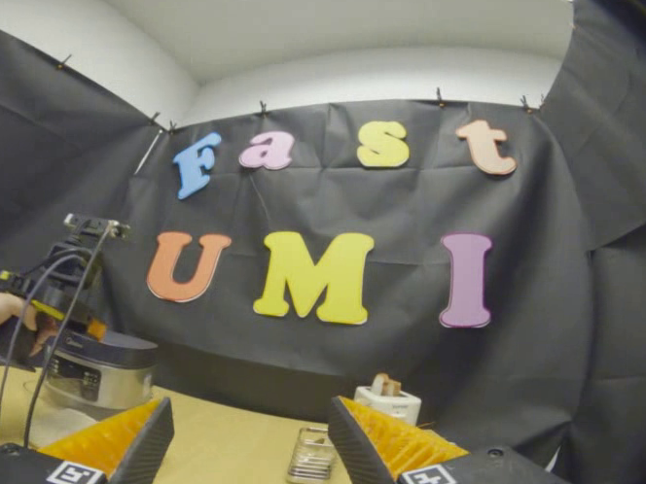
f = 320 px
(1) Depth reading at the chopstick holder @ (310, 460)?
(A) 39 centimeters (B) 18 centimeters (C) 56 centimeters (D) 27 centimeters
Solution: (A)
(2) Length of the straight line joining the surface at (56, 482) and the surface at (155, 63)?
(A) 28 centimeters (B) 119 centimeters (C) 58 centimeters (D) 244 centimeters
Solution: (D)
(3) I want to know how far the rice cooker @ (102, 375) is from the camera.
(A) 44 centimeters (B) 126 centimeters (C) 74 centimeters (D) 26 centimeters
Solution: (A)
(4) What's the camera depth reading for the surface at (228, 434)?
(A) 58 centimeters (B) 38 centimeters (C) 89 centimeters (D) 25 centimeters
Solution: (A)
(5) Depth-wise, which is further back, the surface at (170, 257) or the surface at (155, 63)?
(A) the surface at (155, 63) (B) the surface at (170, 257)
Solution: (A)
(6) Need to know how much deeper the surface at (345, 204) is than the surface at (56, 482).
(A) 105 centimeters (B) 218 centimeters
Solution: (A)
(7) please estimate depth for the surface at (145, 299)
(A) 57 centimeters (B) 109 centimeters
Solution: (B)
